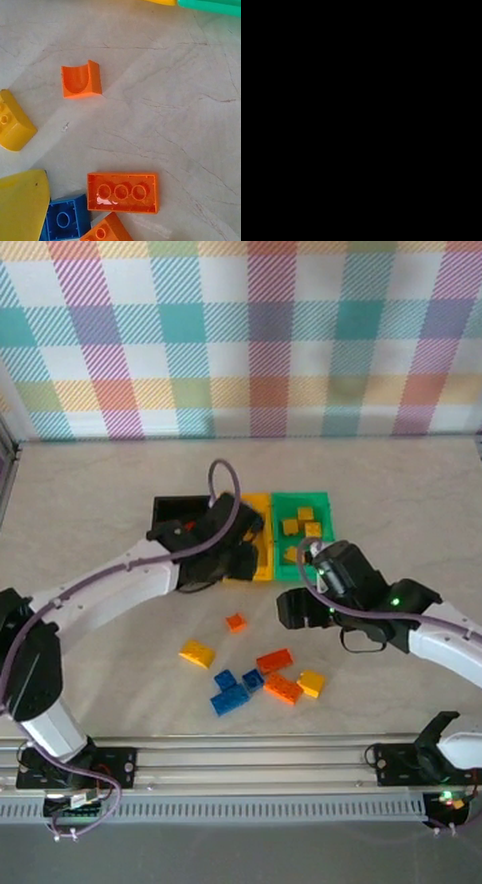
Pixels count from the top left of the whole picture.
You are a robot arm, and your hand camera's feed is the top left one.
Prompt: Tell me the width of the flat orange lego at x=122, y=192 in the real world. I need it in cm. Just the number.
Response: 3.2

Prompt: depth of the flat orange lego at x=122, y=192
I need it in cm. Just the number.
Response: 22.5

